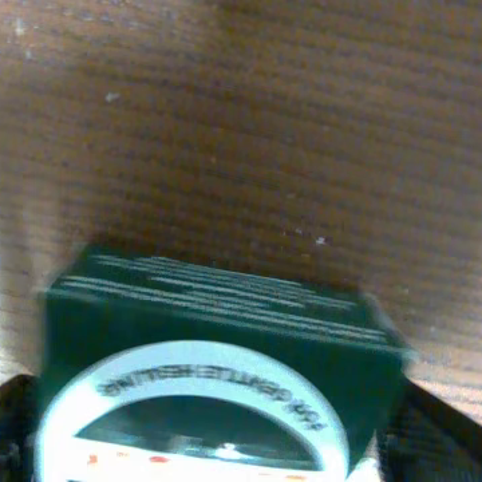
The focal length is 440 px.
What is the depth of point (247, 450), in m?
0.075
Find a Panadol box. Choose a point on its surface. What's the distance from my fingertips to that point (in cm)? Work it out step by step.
Where the fingertips would meet: pixel (193, 396), depth ≈ 9.5 cm
Panadol box: pixel (222, 374), depth ≈ 7.1 cm
Forward = object depth - fingertip depth = 7.1 - 9.5 = -2.4 cm
Right of the fingertips ≈ 0.5 cm
Down from the fingertips ≈ -1.2 cm
Total distance = sqrt(forward^2 + right^2 + down^2) = sqrt((-2.4)^2 + 0.5^2 + (-1.2)^2) = 2.7 cm
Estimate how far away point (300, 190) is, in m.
0.089
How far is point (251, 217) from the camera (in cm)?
9.1
